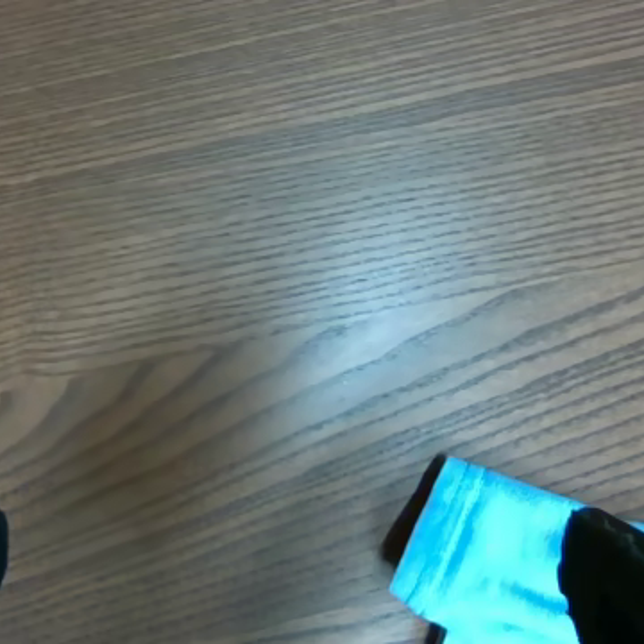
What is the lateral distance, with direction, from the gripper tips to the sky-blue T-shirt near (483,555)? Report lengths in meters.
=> right by 0.077 m
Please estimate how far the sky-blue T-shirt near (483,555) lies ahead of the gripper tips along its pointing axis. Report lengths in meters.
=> approx. 0.092 m
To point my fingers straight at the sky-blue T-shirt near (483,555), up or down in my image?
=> down
